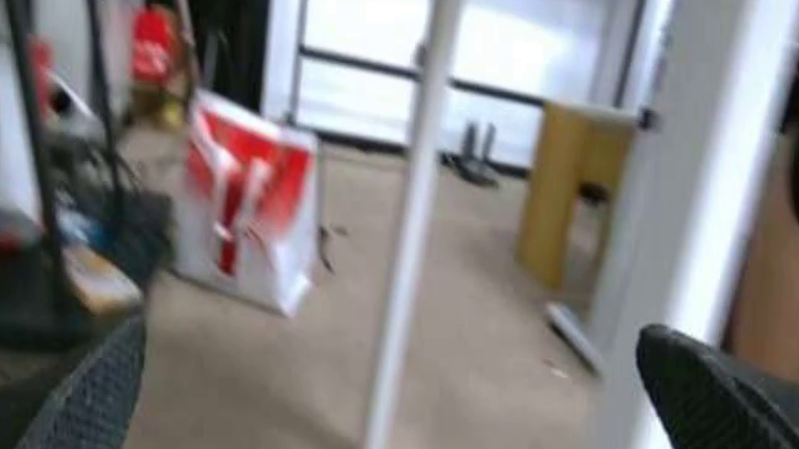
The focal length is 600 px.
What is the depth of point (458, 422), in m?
1.114
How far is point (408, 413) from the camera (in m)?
1.104
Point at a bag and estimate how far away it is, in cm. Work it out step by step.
Location: (248, 212)
Opposite edges: (179, 192), (316, 215)
Span in the image = sqrt((316 - 179)**2 + (215 - 192)**2) = 139 px
Actual span ~ 31.0 cm
Depth = focal length * actual span / span in the image = 600 * 31.0 / 139 = 133.8 cm
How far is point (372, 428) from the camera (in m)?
0.905
